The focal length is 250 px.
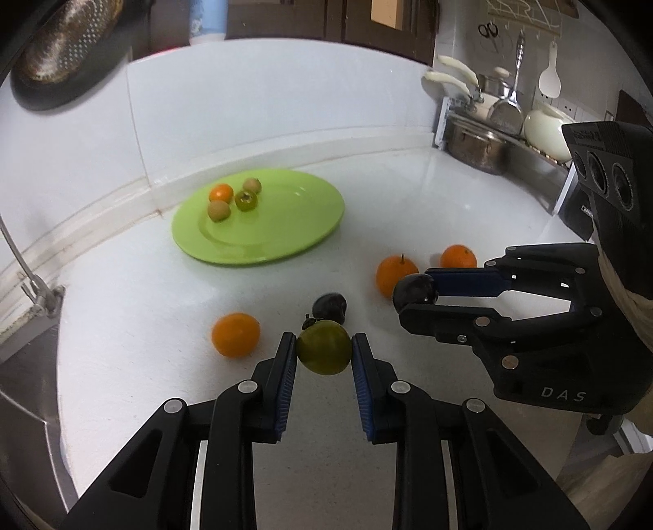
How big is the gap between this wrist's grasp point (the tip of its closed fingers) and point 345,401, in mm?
61

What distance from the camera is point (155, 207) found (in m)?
0.317

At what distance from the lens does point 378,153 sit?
52.1cm

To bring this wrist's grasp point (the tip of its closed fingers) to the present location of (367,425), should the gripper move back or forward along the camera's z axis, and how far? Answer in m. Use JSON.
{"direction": "back", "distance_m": 0.058}

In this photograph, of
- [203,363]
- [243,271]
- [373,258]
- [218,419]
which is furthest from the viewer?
[373,258]

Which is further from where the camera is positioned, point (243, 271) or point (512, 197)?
point (512, 197)

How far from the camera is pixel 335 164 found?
0.450 metres

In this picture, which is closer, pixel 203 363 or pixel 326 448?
pixel 326 448

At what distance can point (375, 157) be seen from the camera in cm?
49.5

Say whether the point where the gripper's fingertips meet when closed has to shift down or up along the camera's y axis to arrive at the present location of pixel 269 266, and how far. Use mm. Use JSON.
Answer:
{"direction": "up", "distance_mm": 45}

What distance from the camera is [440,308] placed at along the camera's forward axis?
0.118 meters

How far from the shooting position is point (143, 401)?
0.140 m

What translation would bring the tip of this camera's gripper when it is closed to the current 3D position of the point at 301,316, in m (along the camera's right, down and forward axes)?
(-0.018, -0.001, 0.077)

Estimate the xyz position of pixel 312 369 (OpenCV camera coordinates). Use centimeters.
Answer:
(-0.5, 4.5, 11.6)

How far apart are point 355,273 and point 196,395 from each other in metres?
0.181

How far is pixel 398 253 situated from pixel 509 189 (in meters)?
0.472

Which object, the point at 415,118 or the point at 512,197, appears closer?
the point at 512,197

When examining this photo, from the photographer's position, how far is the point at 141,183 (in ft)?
0.947

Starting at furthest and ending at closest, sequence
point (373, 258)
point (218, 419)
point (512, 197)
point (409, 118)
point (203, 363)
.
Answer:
1. point (409, 118)
2. point (512, 197)
3. point (373, 258)
4. point (203, 363)
5. point (218, 419)

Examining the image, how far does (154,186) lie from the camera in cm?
29.9

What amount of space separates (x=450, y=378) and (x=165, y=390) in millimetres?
223

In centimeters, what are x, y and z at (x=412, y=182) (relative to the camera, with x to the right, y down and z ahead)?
(16.3, -17.2, 41.4)

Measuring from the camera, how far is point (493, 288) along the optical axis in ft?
0.414

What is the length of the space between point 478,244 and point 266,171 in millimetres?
335

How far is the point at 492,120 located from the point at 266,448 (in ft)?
2.465

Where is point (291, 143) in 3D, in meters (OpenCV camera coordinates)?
(-0.057, -0.238, 0.402)

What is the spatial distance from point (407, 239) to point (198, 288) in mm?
240
